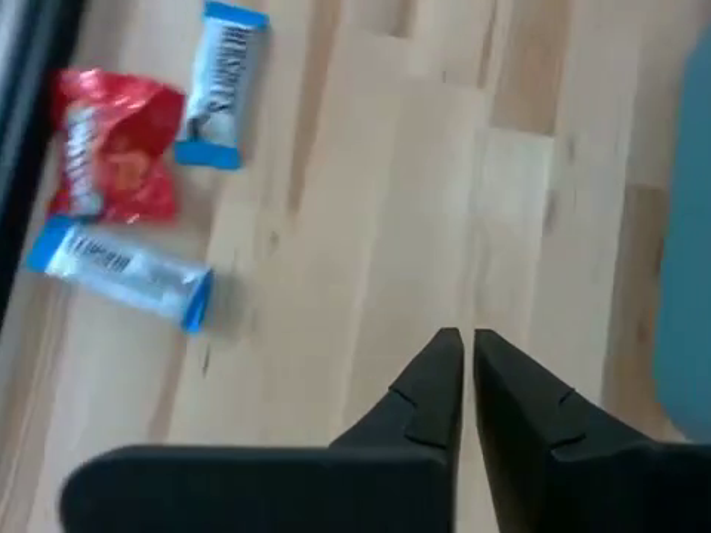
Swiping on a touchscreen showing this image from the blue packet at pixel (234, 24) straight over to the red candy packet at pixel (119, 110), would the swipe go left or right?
left
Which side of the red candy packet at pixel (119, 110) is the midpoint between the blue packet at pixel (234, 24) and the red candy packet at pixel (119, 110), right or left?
right
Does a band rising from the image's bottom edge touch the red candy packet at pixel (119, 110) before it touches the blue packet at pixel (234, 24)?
yes
